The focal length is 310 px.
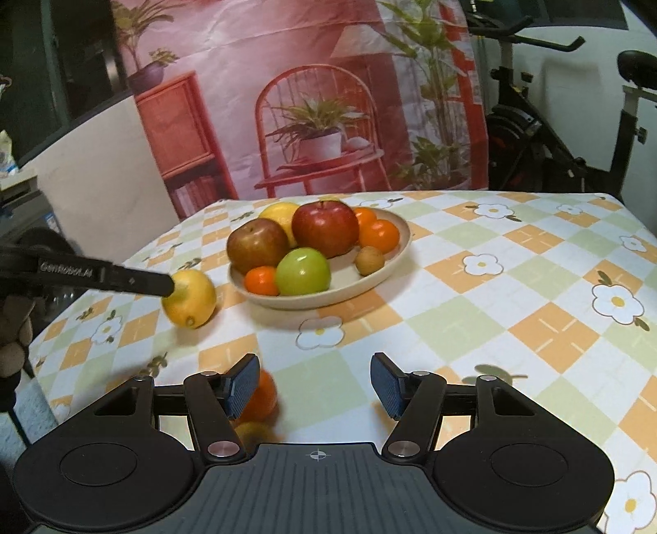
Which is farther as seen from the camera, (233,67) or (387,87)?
(387,87)

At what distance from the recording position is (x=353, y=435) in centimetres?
15.9

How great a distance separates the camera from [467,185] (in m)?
1.130

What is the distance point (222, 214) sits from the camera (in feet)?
2.052

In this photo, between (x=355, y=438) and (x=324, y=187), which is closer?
(x=355, y=438)

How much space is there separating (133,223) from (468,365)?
1381 millimetres

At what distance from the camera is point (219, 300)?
12.78 inches

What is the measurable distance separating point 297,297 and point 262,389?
0.298ft

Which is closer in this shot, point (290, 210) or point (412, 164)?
point (290, 210)

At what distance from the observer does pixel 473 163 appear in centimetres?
108.3

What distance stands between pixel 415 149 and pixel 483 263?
0.924 metres

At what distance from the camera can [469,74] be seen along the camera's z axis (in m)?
0.882

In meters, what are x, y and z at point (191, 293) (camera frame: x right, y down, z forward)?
(-0.113, 0.006, 0.265)

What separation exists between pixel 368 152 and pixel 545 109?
0.956 metres

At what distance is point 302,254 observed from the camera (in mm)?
258

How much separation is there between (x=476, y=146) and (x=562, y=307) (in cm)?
115.1

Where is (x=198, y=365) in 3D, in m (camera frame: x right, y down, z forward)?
(-0.099, 0.067, 0.243)

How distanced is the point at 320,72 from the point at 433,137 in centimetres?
48.5

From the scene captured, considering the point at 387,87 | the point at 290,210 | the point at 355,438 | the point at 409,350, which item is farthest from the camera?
the point at 387,87

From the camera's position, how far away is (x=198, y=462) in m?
0.052

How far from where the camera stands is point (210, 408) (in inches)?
2.93

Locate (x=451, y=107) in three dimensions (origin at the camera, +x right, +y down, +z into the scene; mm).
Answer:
(527, -692, 951)

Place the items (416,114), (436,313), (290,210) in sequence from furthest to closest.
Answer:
(416,114), (290,210), (436,313)
